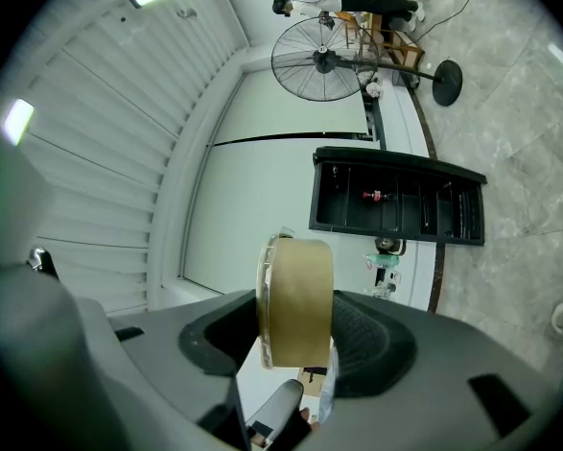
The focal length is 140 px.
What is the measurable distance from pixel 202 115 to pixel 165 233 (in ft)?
5.715

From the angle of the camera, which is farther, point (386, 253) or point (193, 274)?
point (193, 274)

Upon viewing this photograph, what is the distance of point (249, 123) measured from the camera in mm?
1662

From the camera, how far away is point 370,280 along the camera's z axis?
40.37 inches

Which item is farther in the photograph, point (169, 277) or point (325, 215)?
point (169, 277)

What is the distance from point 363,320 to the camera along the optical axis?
0.189 feet

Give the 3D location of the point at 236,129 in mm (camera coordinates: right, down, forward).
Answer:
(-632, -1304, 1723)

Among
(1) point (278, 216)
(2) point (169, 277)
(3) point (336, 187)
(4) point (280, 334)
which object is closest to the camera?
(4) point (280, 334)

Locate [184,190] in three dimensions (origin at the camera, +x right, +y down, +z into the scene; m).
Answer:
(-1.238, -0.438, 1.650)

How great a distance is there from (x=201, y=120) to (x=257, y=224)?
181.1 centimetres

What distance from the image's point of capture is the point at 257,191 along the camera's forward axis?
4.760 ft

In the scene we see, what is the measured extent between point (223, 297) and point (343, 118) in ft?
6.039

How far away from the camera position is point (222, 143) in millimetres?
1753

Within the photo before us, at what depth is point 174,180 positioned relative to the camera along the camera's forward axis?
5.211 feet

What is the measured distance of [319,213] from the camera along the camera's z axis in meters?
0.700

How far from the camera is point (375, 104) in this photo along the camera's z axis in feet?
4.390

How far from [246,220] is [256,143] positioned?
91.8 cm

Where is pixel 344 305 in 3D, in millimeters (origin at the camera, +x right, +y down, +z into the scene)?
(37, 48, 75)

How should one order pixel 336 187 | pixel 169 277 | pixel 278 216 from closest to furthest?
pixel 336 187 → pixel 278 216 → pixel 169 277

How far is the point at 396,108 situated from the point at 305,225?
63.73 inches

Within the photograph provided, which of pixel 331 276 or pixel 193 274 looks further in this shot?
pixel 193 274

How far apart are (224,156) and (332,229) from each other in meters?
1.673

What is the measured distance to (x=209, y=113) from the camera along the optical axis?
67.79 inches
